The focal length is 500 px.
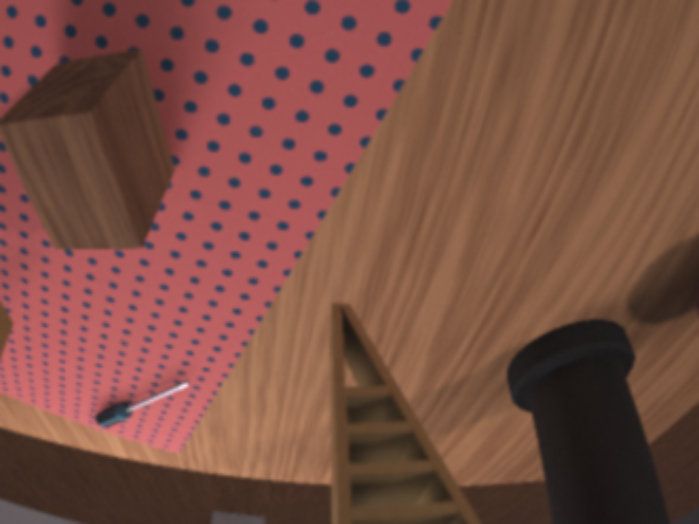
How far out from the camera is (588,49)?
6.77 inches

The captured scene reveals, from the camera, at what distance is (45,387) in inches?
14.27

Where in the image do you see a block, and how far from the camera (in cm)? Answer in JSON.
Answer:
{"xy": [91, 151], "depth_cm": 14.3}

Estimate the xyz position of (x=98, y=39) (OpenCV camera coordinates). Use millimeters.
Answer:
(-97, -84, 164)

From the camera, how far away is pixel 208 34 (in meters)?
0.166

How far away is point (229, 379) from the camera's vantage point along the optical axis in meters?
0.335

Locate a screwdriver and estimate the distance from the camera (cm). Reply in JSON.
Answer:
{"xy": [125, 408], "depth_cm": 35.8}

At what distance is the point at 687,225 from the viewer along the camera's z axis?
0.790 feet

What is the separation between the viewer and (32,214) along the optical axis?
22.7 cm

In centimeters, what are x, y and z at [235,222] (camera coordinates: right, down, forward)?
(-5.4, -1.8, 23.2)

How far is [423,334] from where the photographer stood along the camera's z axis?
0.978ft

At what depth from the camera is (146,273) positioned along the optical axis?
0.258 metres
